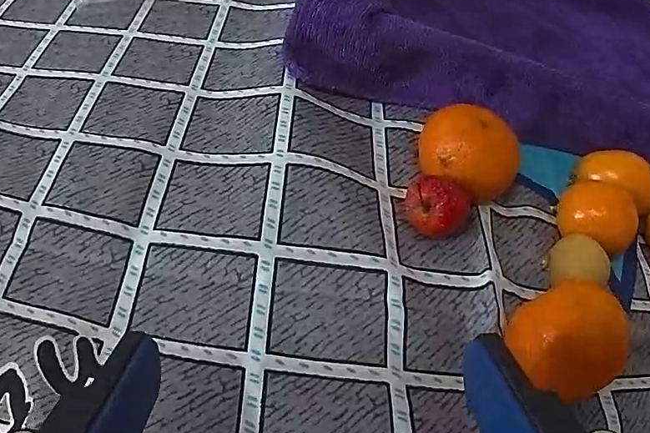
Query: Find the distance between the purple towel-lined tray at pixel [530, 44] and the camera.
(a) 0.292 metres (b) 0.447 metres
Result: (a)
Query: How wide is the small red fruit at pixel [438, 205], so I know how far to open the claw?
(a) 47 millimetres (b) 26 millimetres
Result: (b)
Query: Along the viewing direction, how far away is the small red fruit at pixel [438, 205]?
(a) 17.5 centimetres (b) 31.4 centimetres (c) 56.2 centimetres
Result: (a)
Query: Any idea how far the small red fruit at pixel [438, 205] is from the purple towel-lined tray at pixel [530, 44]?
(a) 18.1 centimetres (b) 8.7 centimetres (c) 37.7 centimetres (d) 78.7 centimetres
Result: (a)
